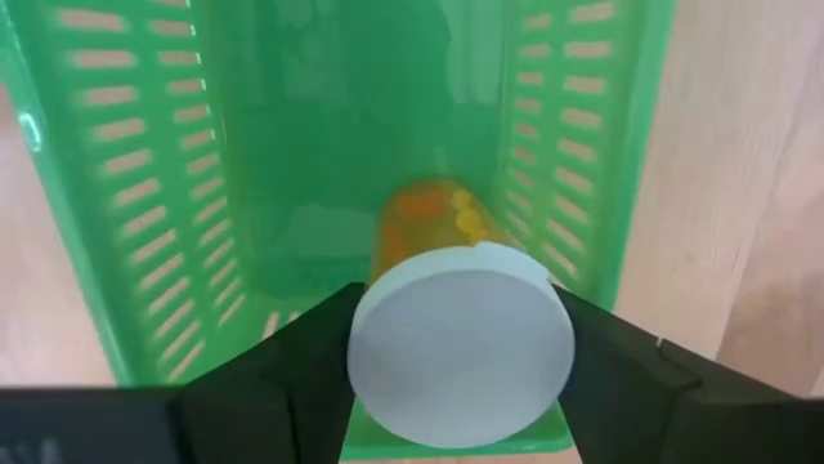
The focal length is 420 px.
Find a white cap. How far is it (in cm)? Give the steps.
Pixel: (461, 340)
Edge pixels: (348, 363), (571, 331)
Apparent size = √((571 − 348)² + (363 − 331)²) = 225 px
Real size ≈ 4.3 cm
Distance from the camera = focal length × real size ÷ apparent size = 420 × 4.3 ÷ 225 = 8.0 cm
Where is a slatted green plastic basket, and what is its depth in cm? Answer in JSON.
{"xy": [233, 120], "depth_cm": 12.9}
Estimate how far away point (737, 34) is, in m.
0.124
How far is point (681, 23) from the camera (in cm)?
12.3
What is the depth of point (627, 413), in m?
0.064
